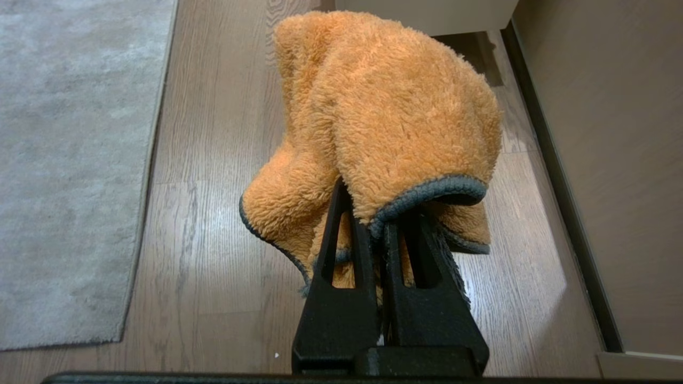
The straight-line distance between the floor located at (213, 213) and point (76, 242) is 30.5 cm.
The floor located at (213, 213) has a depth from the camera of 76.5 cm.
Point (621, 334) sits 58.0 cm from the camera.
